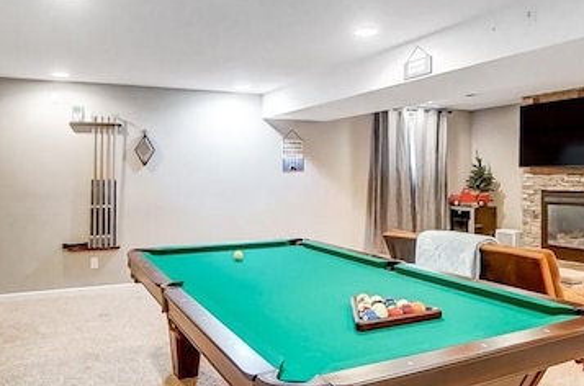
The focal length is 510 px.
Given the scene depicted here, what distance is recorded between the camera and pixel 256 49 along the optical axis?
4.07 metres

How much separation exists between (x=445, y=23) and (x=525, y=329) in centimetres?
222

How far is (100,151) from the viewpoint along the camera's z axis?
5558 mm

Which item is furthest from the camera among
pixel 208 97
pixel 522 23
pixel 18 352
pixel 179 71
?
pixel 208 97

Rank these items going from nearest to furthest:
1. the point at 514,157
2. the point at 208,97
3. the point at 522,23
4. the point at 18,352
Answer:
the point at 522,23, the point at 18,352, the point at 208,97, the point at 514,157

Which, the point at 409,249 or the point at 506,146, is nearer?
the point at 409,249

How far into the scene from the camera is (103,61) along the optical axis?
449 cm

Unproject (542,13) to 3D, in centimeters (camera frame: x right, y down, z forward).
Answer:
(137, -98, 274)

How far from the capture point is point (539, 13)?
2760 millimetres

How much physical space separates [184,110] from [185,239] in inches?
59.6

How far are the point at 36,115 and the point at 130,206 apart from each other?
1342mm

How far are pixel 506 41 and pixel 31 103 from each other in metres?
4.63

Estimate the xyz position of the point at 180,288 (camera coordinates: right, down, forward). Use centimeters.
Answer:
(-52, 45, 240)

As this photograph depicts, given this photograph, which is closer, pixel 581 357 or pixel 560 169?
pixel 581 357

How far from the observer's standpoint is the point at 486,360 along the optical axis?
4.85 ft

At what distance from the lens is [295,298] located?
2.30 m

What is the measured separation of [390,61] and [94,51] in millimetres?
2386

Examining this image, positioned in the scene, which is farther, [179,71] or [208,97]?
[208,97]

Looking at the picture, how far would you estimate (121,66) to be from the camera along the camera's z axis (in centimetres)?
470

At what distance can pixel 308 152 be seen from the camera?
661 cm

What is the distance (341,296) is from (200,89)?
4.17 m

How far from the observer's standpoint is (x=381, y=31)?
11.5 feet

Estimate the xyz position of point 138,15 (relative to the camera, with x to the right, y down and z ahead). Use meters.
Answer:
(-0.97, -1.12, 3.23)
